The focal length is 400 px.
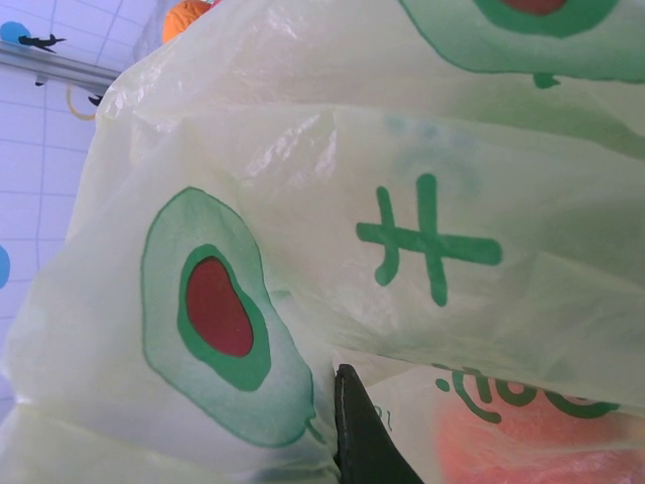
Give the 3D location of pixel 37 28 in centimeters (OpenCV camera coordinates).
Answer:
(-47.7, -35.3, 64.5)

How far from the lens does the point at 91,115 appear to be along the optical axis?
772mm

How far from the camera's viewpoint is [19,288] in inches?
26.40

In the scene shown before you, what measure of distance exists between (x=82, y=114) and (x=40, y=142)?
0.311ft

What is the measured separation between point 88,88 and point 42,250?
0.33 metres

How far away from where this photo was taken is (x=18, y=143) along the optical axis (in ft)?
2.27

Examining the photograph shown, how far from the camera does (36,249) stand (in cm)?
69.1

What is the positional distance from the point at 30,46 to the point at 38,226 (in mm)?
317

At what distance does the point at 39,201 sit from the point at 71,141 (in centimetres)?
12.8

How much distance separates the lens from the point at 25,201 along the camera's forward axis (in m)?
0.69

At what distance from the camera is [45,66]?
710 mm

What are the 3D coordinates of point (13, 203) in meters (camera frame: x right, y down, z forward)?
(-0.544, -0.069, 0.678)

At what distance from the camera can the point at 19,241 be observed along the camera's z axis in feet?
2.22

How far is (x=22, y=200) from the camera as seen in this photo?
68.7 cm

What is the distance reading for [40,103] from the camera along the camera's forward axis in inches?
28.27

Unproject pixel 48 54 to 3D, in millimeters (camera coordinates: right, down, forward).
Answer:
(-506, -342, 711)
